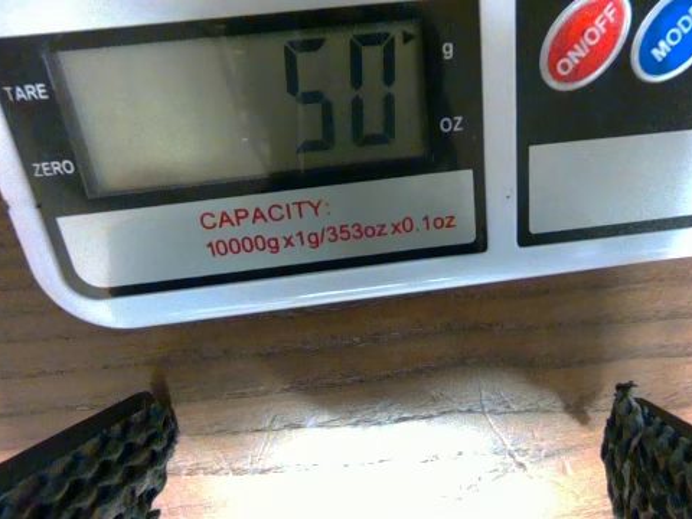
<question>Say which is more distant from the camera: the scale at (676,182) or the spot at pixel (633,388).
A: the spot at pixel (633,388)
B: the scale at (676,182)</question>
<answer>A</answer>
<question>Report the point-to-point distance between the scale at (676,182) and the spot at pixel (666,427).
A: 10.8 centimeters
B: 6.8 centimeters
C: 17.3 centimeters
D: 4.2 centimeters</question>
<answer>D</answer>
<question>Please tell me the depth of the spot at pixel (316,74) as seen from the camera.
A: 13.8 centimeters
B: 6.9 centimeters
C: 27.4 centimeters
D: 3.5 centimeters</question>
<answer>B</answer>
<question>Estimate depth: the spot at pixel (672,317).
A: 9.8 centimeters
B: 4.9 centimeters
C: 2.4 centimeters</question>
<answer>A</answer>
<question>Along the viewing direction, how far away is the spot at pixel (297,121)?
A: 1.9 centimeters
B: 3.6 centimeters
C: 7.1 centimeters</question>
<answer>C</answer>
<question>Not the pixel distance, the real one: how far is the spot at pixel (297,121) from the spot at pixel (633,388)?
A: 9.4 centimeters
B: 20.2 centimeters</question>
<answer>A</answer>
<question>how far between the spot at pixel (672,317) and the spot at pixel (316,74)
A: 4.3 centimeters
B: 9.2 centimeters</question>
<answer>B</answer>
<question>From where this photo was taken, how far away is the spot at pixel (666,427)?
A: 13.0 centimeters
B: 7.5 centimeters
C: 4.3 centimeters</question>
<answer>B</answer>
